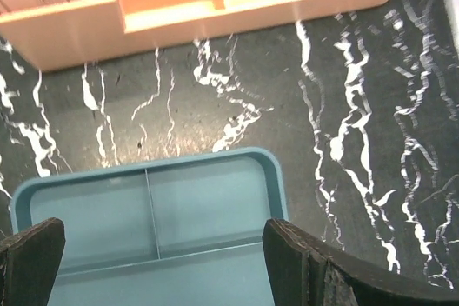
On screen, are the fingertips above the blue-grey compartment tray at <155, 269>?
Yes

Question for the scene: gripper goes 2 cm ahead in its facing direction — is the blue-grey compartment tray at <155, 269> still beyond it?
Yes

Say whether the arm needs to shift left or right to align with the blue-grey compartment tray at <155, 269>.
left

